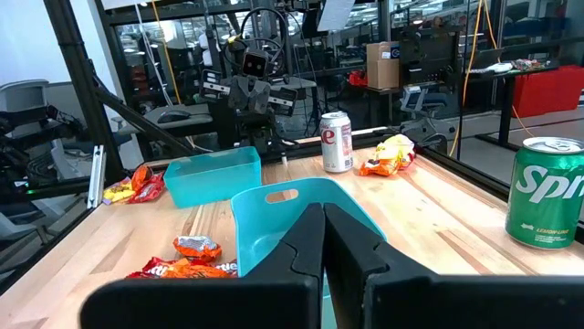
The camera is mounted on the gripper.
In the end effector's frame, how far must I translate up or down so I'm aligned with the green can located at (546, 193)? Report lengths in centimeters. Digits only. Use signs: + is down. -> 8.5
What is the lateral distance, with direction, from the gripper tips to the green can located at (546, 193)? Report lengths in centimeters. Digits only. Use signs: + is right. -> 25.9
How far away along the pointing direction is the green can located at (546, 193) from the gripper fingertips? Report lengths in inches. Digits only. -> 7.6
